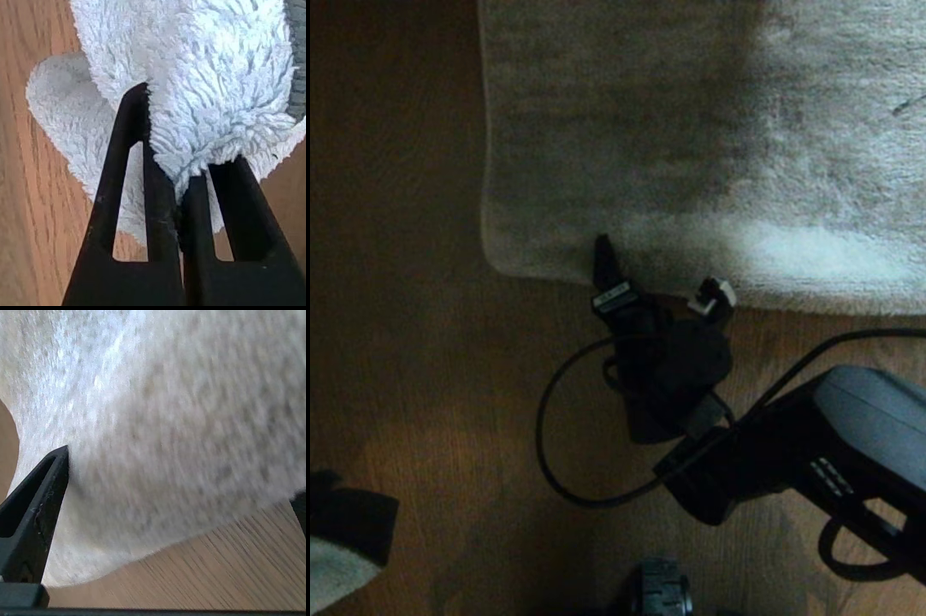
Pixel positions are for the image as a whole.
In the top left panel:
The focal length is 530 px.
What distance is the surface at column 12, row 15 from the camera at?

44.4 cm.

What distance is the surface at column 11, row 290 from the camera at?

58.0 cm.

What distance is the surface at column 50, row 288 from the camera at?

58.2 cm.

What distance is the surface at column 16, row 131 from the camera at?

49.3 cm.

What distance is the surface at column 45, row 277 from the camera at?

57.5 cm.

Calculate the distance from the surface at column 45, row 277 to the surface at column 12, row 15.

28.4 cm.

